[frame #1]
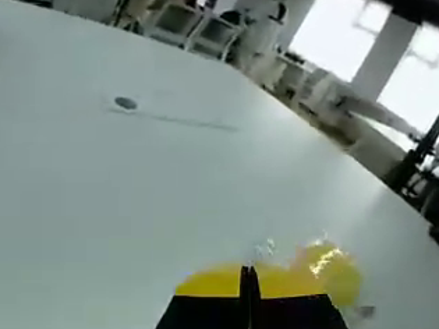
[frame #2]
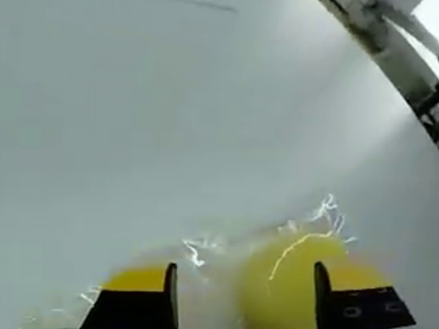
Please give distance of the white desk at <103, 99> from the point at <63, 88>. 3.3 centimetres
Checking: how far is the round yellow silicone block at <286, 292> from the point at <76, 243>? 11.9 centimetres
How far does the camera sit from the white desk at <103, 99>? 20.8 centimetres
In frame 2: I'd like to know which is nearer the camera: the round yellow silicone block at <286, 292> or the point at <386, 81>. The round yellow silicone block at <286, 292>
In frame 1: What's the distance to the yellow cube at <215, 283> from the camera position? 9.2 centimetres
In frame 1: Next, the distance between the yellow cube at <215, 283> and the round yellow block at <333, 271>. 22.6 centimetres
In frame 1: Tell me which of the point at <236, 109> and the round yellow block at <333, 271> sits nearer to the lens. The round yellow block at <333, 271>
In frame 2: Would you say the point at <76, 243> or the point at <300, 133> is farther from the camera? The point at <300, 133>
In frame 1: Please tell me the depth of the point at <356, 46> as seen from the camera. 463.1 centimetres
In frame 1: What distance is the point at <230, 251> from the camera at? 29.9 centimetres
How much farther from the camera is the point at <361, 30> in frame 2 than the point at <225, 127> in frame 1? 349.4 centimetres
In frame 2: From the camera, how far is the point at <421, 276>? 27.8 centimetres
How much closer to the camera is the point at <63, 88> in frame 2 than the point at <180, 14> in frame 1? 205.9 centimetres
